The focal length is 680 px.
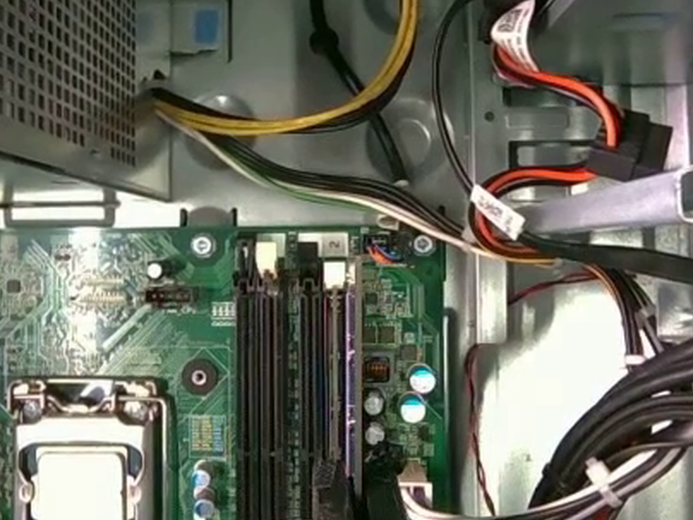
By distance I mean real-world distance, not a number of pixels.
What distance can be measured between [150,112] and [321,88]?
0.198 feet

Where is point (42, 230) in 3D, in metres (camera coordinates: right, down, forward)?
(-0.103, -0.010, 0.224)

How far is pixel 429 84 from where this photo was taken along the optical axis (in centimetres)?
23.5

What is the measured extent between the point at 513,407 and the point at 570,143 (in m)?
0.092

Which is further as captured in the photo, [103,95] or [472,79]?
[472,79]

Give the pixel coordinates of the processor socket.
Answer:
(83,488)

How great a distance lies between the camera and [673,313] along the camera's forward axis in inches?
7.09

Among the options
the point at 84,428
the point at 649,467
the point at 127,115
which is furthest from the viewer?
the point at 84,428

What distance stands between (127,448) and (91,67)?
12.4 cm

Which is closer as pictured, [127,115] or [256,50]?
[127,115]

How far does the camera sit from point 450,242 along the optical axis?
0.763 ft

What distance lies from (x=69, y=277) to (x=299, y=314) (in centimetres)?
7.9

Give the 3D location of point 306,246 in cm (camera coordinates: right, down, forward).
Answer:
(-1.3, -0.5, 22.0)

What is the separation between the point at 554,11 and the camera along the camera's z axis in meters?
0.162

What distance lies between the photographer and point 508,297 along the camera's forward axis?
238 mm

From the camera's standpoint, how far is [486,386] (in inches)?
9.36

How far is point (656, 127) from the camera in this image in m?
0.155

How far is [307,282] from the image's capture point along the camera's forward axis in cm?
21.8
